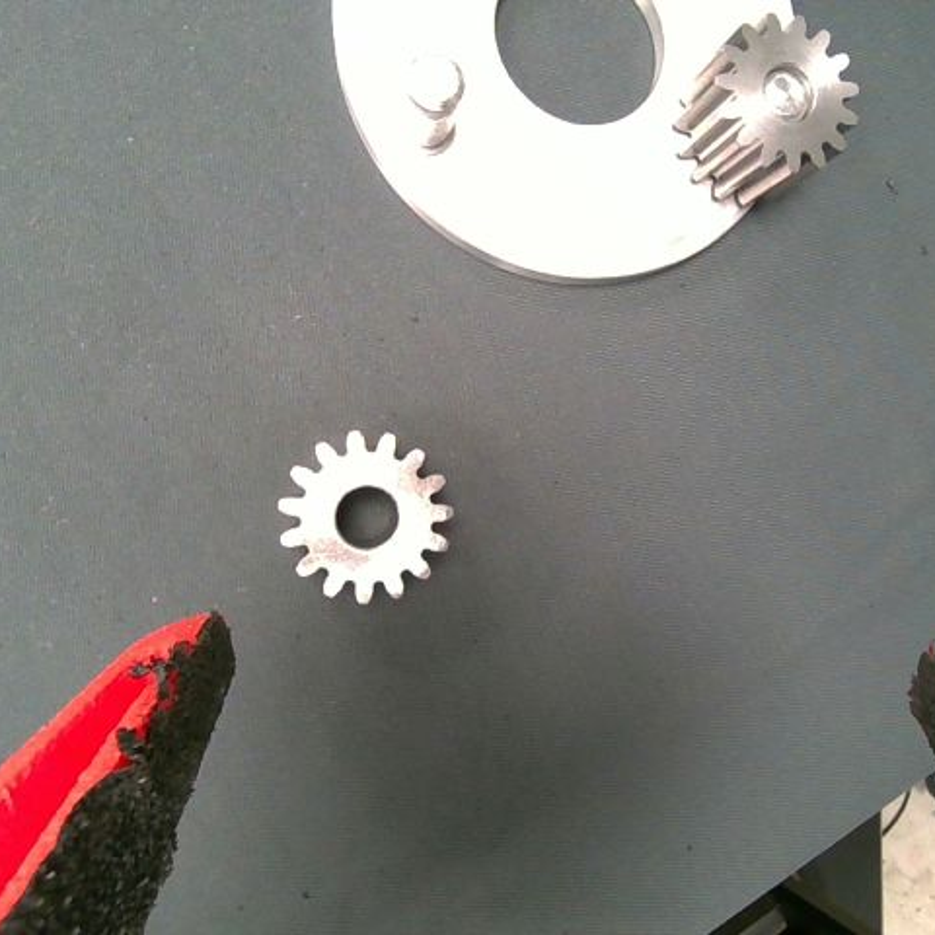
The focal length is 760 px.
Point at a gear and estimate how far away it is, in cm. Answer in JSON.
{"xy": [361, 468], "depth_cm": 18.2}
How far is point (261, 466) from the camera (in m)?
0.199
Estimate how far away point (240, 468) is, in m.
0.198
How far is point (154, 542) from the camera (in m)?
0.193
